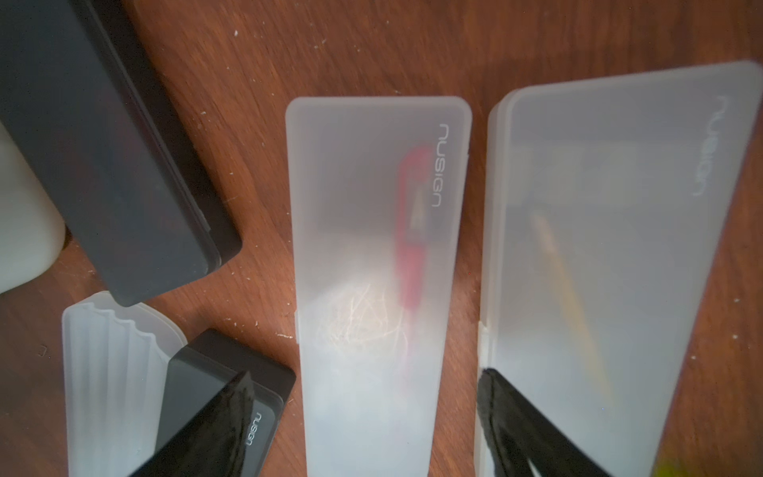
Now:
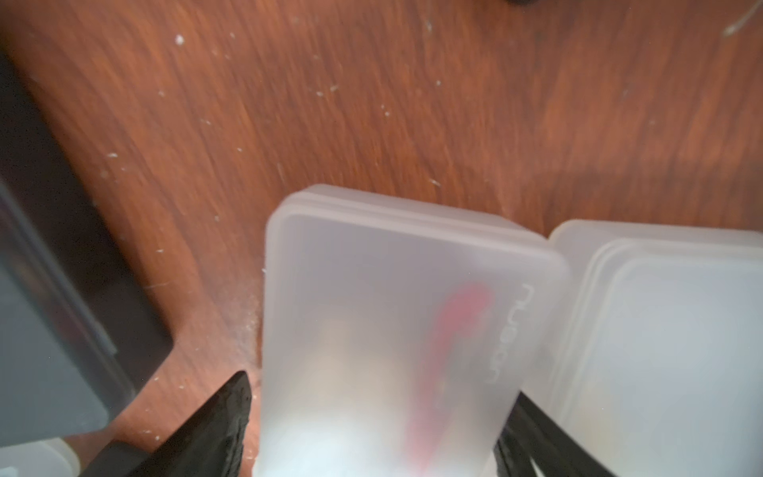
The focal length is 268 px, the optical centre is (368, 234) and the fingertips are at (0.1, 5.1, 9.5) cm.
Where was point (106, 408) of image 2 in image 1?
[206, 261]
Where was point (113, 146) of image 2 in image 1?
[203, 107]
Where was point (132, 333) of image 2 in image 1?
[218, 224]
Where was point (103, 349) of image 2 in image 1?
[203, 226]
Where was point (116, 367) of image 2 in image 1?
[210, 239]
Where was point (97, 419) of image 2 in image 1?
[202, 268]
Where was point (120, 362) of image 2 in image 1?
[212, 236]
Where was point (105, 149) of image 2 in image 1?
[199, 110]
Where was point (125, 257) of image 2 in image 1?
[211, 180]
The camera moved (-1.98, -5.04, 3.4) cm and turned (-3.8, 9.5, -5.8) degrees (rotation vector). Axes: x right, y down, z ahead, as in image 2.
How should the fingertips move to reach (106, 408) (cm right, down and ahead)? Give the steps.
Same point in image 1: (206, 261)
Lens distortion: small
Without the rotation = (206, 261) rotated by (3.8, -9.5, 5.8) degrees = (137, 224)
Shift in y = 224 - 408 = -184 px
Pixels from centre = 224 - 234 = -10 px
Depth = (focal length · move down - pixels from centre · move ahead) / shift = (268 · (-5.04) - (-10) · 3.4) / (-184) = (-1350.72 - (-34)) / (-184) = -1316.72 / (-184) = 7.2 cm
Right of the camera ≈ -7.0 cm
Down from the camera ≈ 4.4 cm
Offset = (right, down, depth) - fingertips = (-7.0, 4.4, 7.2) - (0.1, 5.1, 9.5) = (-7.1, -0.7, -2.3) cm
Between the fingers? no
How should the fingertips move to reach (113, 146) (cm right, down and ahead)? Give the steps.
Same point in image 1: (203, 107)
Lens distortion: small
Without the rotation = (203, 107) rotated by (3.8, -9.5, 5.8) degrees = (143, 45)
Shift in y = 45 - 146 = -101 px
Pixels from centre = 45 - 234 = -189 px
Depth = (focal length · move down - pixels from centre · move ahead) / shift = (268 · (-5.04) - (-189) · 3.4) / (-101) = (-1350.72 - (-642.6)) / (-101) = -708.12 / (-101) = 7.0 cm
Right of the camera ≈ -6.7 cm
Down from the camera ≈ -2.1 cm
Offset = (right, down, depth) - fingertips = (-6.7, -2.1, 7.0) - (0.1, 5.1, 9.5) = (-6.8, -7.2, -2.5) cm
Between the fingers? no
